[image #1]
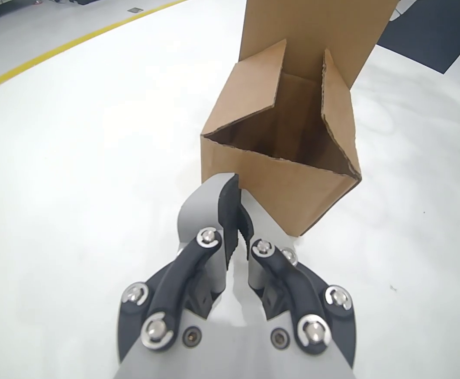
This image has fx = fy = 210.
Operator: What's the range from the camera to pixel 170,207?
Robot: Around 0.174m.
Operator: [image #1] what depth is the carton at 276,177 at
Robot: Roughly 0.112m from the viewpoint.
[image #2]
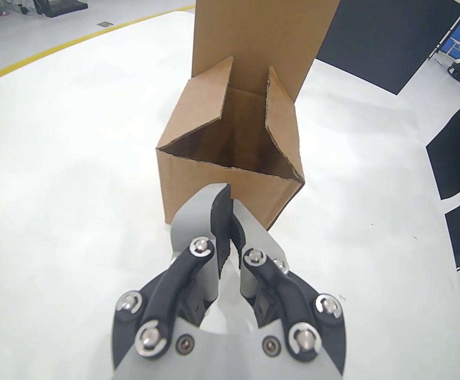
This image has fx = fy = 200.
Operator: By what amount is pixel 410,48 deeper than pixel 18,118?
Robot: My estimate is 0.551m.
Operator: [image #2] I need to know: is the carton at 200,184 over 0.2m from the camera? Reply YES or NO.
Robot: NO
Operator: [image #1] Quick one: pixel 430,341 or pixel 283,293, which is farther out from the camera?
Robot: Pixel 430,341.
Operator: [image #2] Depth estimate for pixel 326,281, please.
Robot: It's roughly 0.164m from the lens.
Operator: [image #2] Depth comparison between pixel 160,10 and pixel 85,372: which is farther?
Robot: My answer is pixel 160,10.
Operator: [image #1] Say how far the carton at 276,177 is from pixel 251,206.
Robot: Roughly 0.021m.
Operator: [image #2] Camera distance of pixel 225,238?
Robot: Around 0.109m.
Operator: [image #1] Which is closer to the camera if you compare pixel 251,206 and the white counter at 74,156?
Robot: Pixel 251,206 sits closer.
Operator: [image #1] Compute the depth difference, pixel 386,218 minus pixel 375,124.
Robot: I'd say -0.077m.
